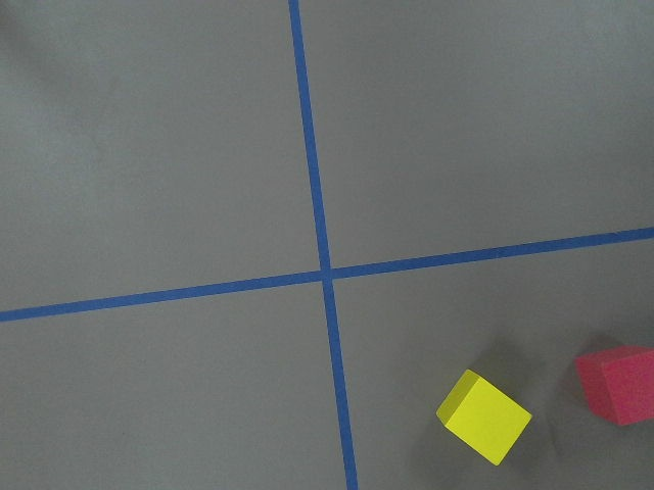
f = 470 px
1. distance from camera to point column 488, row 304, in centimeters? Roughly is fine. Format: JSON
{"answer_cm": 44}
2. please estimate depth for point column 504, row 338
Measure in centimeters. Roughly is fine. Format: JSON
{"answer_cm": 43}
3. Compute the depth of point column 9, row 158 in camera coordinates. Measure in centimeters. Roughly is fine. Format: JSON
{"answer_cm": 49}
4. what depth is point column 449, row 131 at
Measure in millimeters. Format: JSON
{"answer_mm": 461}
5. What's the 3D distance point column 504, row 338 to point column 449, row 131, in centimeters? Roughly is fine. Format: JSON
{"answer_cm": 20}
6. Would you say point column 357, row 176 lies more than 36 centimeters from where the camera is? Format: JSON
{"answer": true}
